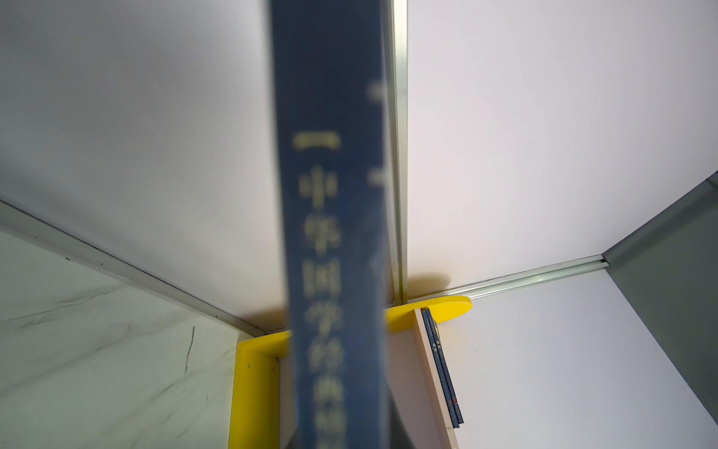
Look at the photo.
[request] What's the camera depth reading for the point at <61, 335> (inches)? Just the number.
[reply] 10.5
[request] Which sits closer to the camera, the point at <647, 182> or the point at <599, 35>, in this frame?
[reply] point at <599, 35>
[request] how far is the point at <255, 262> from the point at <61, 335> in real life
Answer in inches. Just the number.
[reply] 8.9
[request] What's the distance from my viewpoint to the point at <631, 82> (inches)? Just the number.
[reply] 10.6
